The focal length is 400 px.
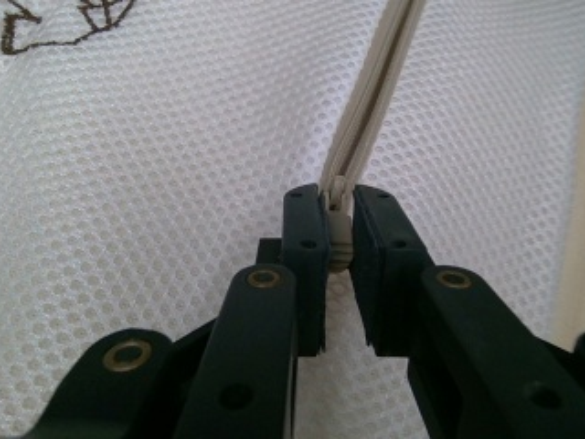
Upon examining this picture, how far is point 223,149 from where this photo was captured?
0.446ft

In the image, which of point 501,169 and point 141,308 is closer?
point 141,308

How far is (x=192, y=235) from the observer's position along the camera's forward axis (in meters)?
0.127

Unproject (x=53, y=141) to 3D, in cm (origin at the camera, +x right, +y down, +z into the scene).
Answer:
(-7.7, -2.5, 13.0)

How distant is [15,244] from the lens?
0.121 m

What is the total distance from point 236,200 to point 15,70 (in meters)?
0.086

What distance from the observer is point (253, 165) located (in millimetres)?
135

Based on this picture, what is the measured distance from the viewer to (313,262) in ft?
0.253

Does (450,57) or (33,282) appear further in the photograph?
(450,57)

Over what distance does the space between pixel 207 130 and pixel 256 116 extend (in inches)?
0.71

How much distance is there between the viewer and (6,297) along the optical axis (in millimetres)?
116

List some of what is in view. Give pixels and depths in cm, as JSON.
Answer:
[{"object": "zipper tape", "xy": [379, 83], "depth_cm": 14.7}]

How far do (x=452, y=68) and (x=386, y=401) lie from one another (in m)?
0.127

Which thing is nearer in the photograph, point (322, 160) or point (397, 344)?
point (397, 344)

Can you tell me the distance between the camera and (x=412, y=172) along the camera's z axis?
141 mm

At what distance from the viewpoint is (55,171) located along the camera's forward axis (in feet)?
0.420

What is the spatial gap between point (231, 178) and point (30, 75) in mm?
76

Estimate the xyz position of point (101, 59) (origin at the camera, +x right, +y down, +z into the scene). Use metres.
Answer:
(-0.066, -0.056, 0.141)
